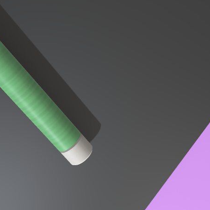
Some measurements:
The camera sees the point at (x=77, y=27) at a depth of 7.5 in.
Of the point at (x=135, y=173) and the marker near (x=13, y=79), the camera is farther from the point at (x=135, y=173).
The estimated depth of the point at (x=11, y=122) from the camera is 8.4 in.
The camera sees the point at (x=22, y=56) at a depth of 7.7 in.
